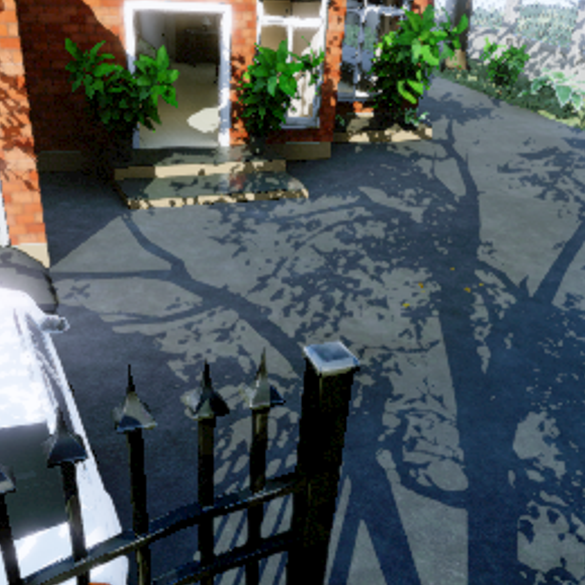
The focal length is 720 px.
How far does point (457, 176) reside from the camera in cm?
1445

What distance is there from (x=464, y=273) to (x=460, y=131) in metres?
8.54

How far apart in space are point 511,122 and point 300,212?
951 cm

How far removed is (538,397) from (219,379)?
3.30 m

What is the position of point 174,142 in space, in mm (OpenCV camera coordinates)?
(-2111, -2555, 13697)

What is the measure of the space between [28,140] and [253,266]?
10.0 ft

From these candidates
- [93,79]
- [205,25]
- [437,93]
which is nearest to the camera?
[93,79]

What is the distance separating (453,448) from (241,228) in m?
5.66

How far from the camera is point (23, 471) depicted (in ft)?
13.3

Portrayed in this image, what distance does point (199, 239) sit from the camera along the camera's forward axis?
10.6 meters

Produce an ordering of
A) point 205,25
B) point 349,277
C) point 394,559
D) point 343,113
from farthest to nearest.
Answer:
point 205,25 > point 343,113 > point 349,277 > point 394,559

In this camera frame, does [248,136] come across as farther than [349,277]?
Yes

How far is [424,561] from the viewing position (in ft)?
16.8

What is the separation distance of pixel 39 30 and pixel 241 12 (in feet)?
10.8

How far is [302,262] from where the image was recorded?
10.1m

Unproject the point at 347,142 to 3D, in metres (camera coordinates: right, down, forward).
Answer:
(1.18, -3.02, 16.10)

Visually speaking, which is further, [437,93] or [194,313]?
[437,93]

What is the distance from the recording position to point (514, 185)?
1420cm

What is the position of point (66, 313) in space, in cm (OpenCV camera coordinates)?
(-255, 29, 827)

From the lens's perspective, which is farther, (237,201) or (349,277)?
(237,201)

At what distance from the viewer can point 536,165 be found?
51.4ft

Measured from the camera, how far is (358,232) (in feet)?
37.1

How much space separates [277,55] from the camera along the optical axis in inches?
481
